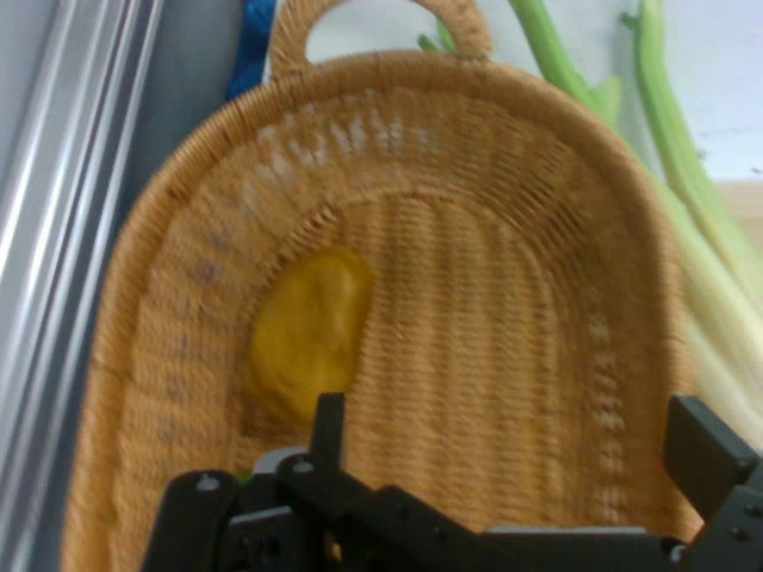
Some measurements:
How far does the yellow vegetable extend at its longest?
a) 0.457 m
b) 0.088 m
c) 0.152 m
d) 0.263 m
b
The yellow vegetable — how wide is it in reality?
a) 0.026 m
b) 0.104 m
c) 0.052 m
c
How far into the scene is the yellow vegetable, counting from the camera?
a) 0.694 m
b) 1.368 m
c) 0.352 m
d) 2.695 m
c
